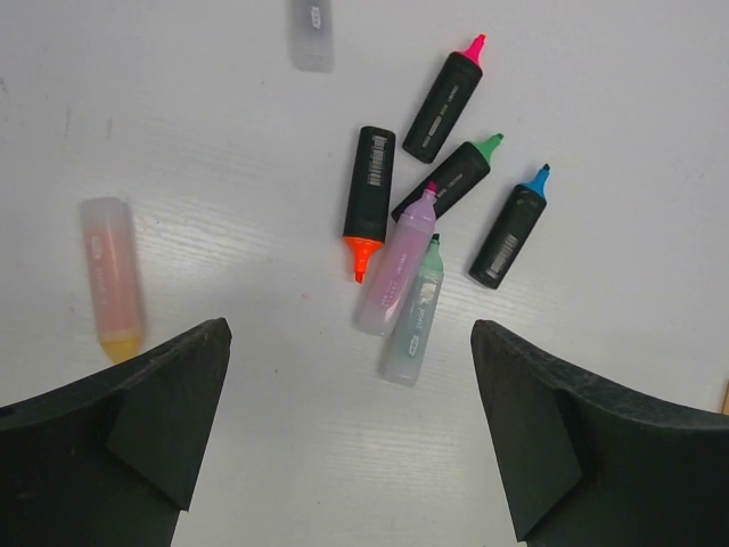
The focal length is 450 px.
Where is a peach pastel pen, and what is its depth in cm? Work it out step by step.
Location: (112, 274)
Opposite edges: (91, 282), (139, 276)
Span in the image = sqrt((139 - 91)^2 + (282 - 276)^2) = 48 px
Real span: about 2.6 cm
Distance = focal length * real span / span in the image = 450 * 2.6 / 48 = 24.4 cm
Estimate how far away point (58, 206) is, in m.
0.245
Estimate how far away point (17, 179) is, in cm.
24.0
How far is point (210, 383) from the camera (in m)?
0.133
